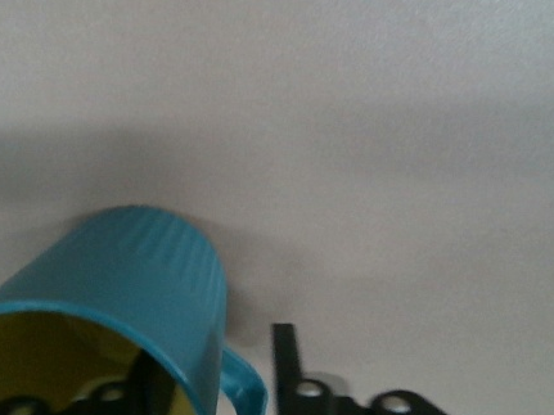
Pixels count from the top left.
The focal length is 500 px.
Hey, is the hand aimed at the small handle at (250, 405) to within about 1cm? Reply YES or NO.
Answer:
NO.
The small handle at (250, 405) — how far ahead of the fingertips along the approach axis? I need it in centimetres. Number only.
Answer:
2.0
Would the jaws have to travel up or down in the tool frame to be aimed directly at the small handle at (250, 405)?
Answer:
down
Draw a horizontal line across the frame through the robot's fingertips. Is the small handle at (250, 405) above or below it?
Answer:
Below.
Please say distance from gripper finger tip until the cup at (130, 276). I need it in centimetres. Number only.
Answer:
4.2
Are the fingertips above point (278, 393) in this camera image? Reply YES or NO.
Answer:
YES.
